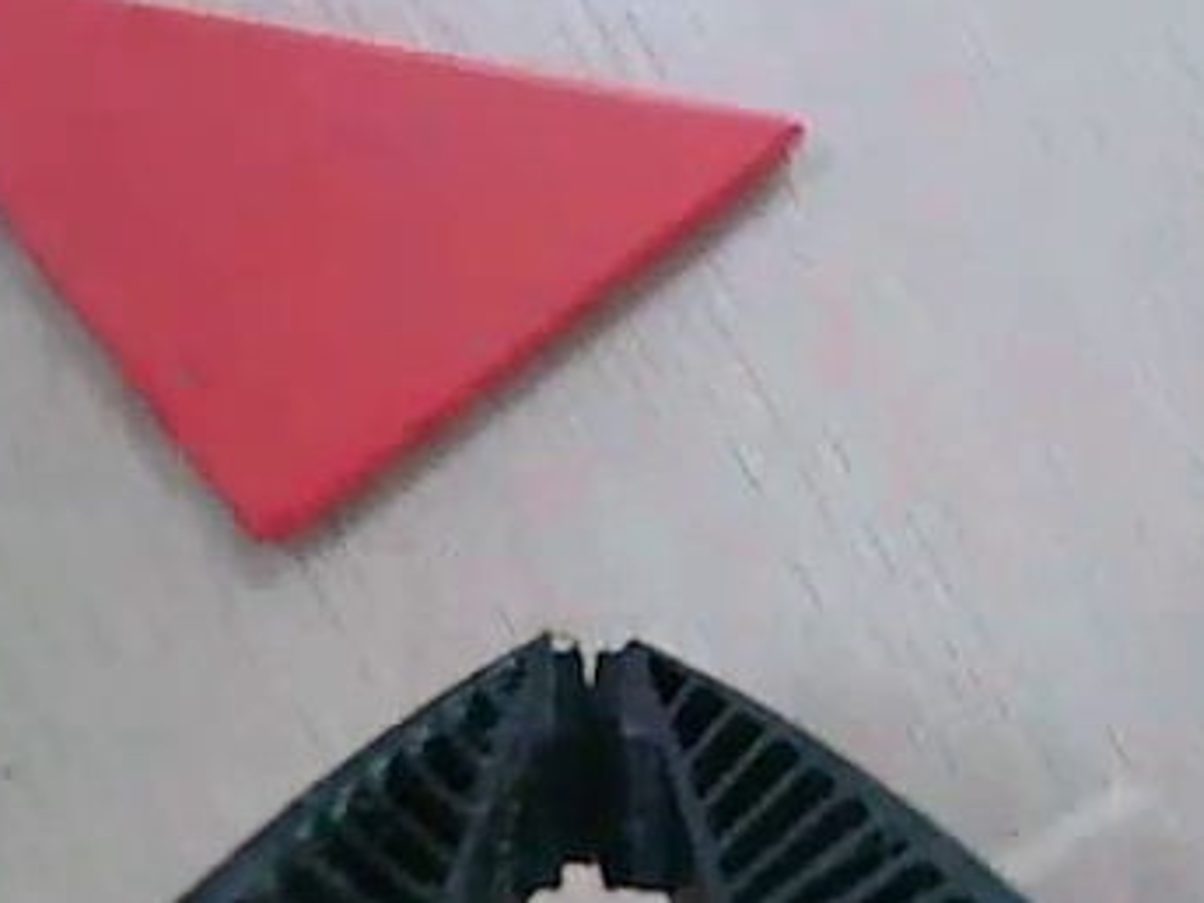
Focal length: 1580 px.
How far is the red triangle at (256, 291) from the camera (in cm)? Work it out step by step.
Physical size ≈ 4.9 cm
Opposite edges: (220, 496), (303, 31)
Apparent size = √((303 − 220)² + (496 − 31)²) = 472 px
Distance = focal length × physical size ÷ apparent size = 1580 × 4.9 ÷ 472 = 16.4 cm
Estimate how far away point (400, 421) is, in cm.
16.4
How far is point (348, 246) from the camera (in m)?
0.164
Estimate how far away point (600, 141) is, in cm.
16.8
